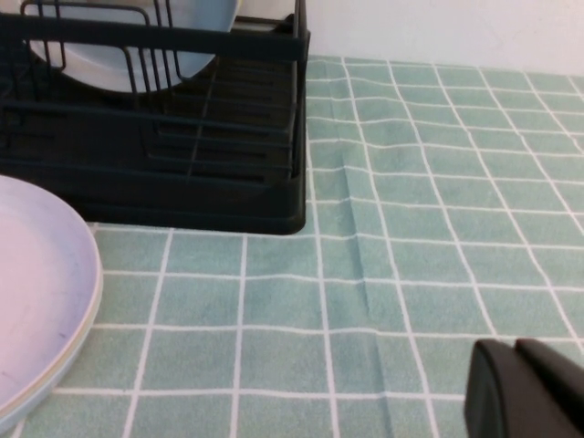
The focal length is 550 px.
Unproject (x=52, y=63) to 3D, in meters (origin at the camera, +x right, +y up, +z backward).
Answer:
(-0.183, 0.128, -0.438)

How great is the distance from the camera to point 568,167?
49.5cm

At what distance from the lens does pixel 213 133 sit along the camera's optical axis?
449mm

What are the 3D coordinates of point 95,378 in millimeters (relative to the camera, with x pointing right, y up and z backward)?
(-97, -78, -285)

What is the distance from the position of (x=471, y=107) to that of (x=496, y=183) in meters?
0.132

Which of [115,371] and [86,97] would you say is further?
[86,97]

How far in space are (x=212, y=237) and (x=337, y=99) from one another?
24.3cm

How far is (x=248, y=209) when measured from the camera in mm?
373

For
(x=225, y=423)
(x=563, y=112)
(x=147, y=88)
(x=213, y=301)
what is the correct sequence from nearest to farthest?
1. (x=225, y=423)
2. (x=213, y=301)
3. (x=147, y=88)
4. (x=563, y=112)

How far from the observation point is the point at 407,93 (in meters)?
0.574

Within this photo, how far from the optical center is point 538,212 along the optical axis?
439 mm

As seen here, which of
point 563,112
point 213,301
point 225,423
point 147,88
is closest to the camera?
point 225,423

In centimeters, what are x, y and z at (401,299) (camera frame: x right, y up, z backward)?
(7.4, -4.7, -34.7)

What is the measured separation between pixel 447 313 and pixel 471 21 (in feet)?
1.296

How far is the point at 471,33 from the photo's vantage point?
0.614 meters

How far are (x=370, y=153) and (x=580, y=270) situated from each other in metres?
0.186

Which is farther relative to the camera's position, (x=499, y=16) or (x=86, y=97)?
(x=499, y=16)

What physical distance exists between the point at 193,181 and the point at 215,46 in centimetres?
9.2

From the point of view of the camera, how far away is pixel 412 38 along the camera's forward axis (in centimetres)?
61.8

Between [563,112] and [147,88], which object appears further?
[563,112]

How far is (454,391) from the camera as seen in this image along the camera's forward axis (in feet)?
0.984

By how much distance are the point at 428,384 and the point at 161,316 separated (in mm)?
154

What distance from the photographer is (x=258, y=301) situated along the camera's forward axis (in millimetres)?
334
